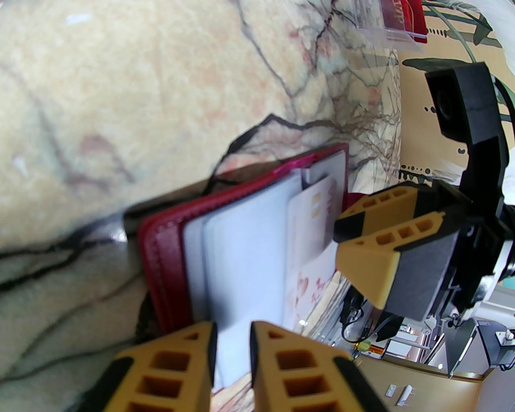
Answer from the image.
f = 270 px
gripper lateral delta to the red cover located at [159, 233] (mm; count right as positive) ... -14
depth of the red cover located at [159, 233] (mm) ... 67
wrist cam up-down from the gripper axis to the red cover located at [159, 233] (mm; positive means down) ... -44
